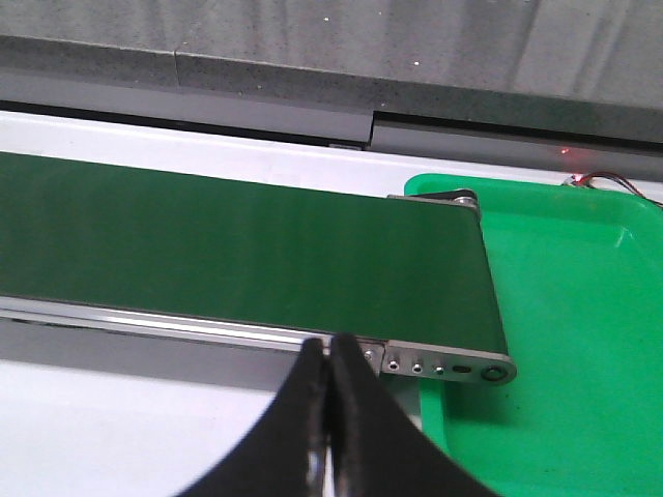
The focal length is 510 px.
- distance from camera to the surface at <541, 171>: 23.6 in
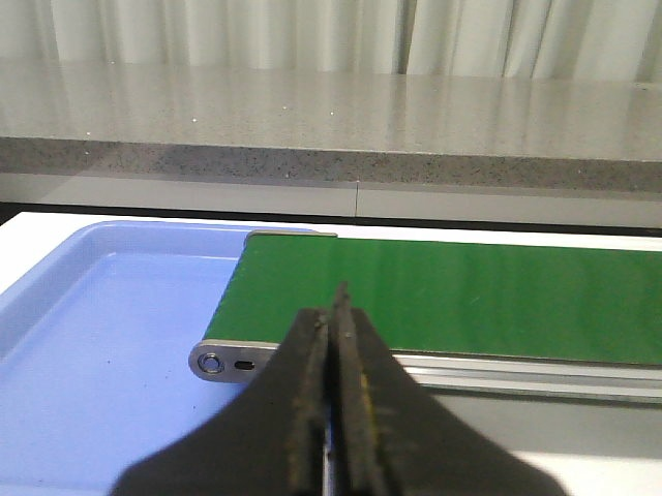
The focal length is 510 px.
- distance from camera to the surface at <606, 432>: 13.3 in
